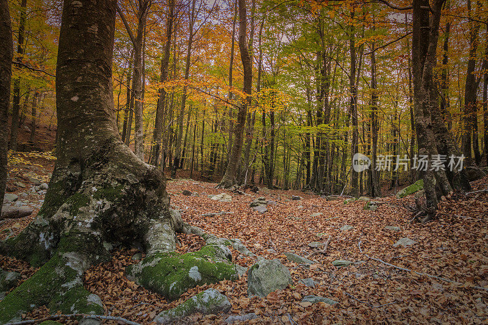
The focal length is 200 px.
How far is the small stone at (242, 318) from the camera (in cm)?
240.4
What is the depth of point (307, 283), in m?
3.33
